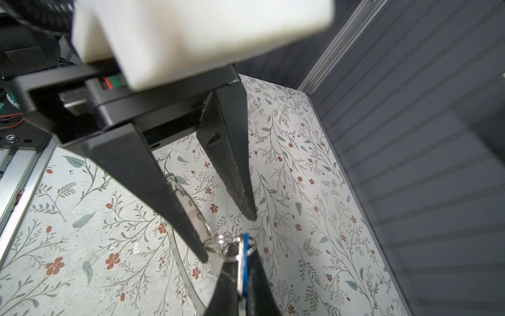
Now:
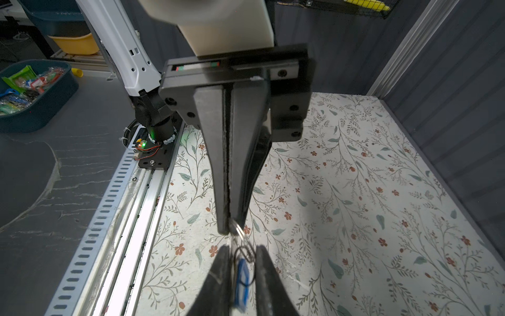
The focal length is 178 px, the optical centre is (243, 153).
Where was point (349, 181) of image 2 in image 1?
[276, 171]
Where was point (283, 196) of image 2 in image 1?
[211, 186]
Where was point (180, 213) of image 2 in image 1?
[61, 214]
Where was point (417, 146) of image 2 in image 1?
[329, 141]
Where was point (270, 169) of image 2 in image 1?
[198, 156]
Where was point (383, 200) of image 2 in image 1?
[302, 188]
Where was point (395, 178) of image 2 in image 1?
[313, 168]
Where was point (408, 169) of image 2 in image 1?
[322, 161]
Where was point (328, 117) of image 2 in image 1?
[263, 105]
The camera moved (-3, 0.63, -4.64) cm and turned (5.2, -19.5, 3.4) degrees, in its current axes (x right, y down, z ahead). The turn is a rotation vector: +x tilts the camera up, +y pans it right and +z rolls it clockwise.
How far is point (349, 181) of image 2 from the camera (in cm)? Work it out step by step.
In image 1: (276, 171)
Lens distortion: small
Corrected for the turn = (276, 171) rotated by (-5.2, 19.5, -3.4) degrees = (349, 187)
Parallax in y = 187 − 181 = 6 px, too small to triangulate
Depth by eye ≈ 45.3 cm
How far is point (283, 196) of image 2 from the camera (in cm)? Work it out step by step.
In image 1: (211, 186)
Lens distortion: small
Corrected for the turn = (211, 186) rotated by (-5.2, 19.5, -3.4) degrees = (275, 203)
Parallax in x = 275 − 283 = -8 px, too small to triangulate
Depth by eye ≈ 41.5 cm
